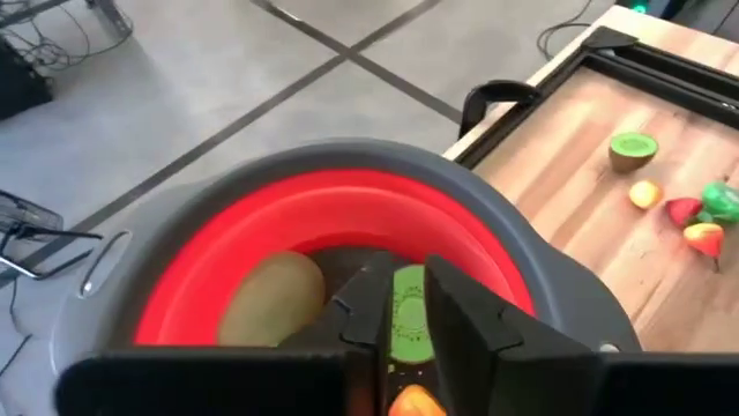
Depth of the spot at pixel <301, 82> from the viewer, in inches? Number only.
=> 79.0
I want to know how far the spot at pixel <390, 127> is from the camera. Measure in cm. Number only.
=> 176.1
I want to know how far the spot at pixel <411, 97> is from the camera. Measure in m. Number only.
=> 1.871
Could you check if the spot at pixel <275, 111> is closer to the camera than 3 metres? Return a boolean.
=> true
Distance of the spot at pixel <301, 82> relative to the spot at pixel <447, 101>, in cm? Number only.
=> 78.1
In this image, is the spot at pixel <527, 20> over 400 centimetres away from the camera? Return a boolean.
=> false
